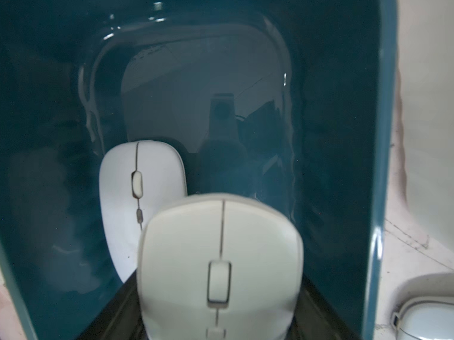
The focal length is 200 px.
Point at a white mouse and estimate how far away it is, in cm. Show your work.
Pixel: (220, 271)
Opposite edges: (138, 268), (302, 268)
Span in the image = 302 - 138 = 164 px
Real span: about 5.3 cm
Distance = focal length * real span / span in the image = 200 * 5.3 / 164 = 6.5 cm
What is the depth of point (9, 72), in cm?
8.9
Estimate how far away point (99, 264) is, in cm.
13.9
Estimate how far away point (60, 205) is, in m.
0.113
